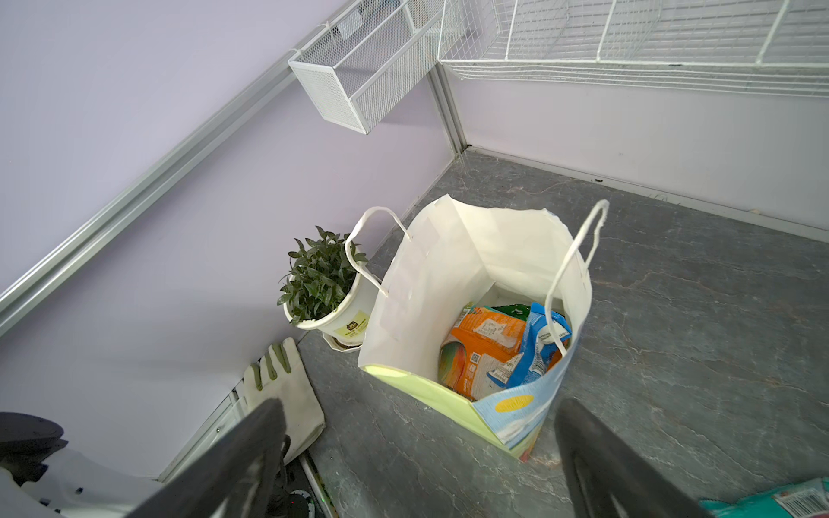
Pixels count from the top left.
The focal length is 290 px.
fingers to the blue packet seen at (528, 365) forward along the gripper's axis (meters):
0.181
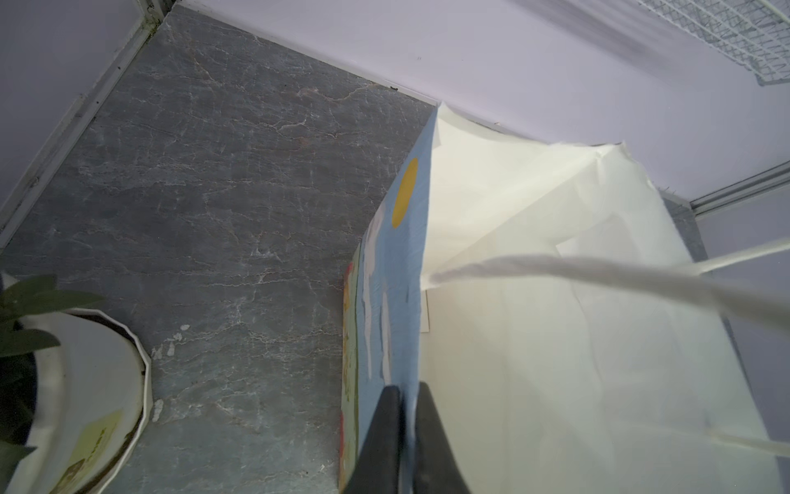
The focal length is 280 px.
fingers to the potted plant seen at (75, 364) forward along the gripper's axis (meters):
0.056
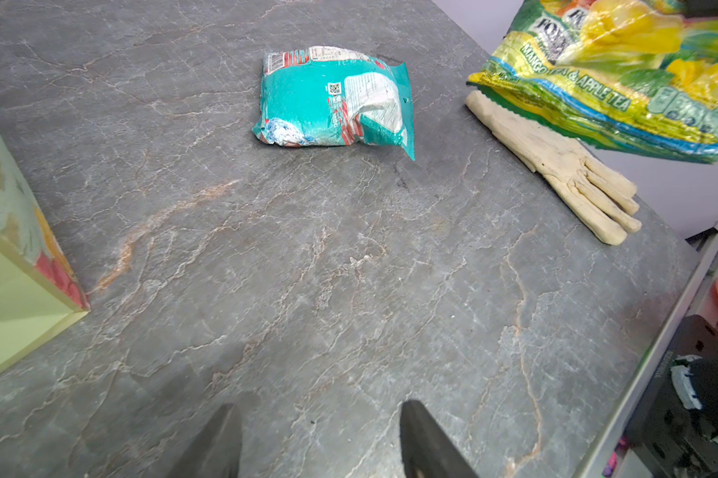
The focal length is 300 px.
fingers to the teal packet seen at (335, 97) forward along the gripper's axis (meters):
0.243
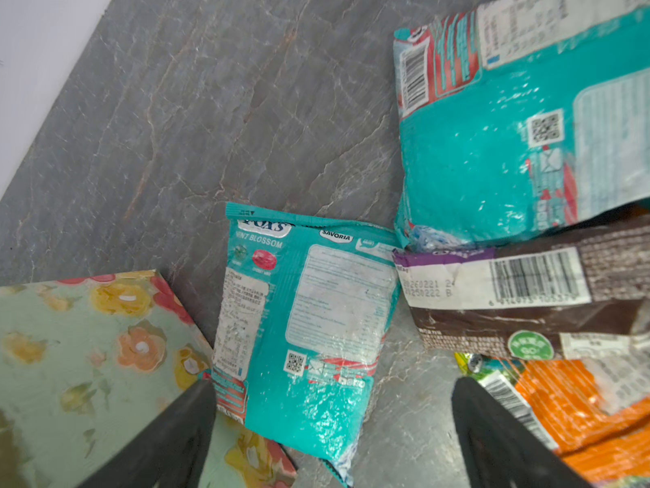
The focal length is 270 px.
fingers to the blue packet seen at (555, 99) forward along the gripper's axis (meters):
0.061
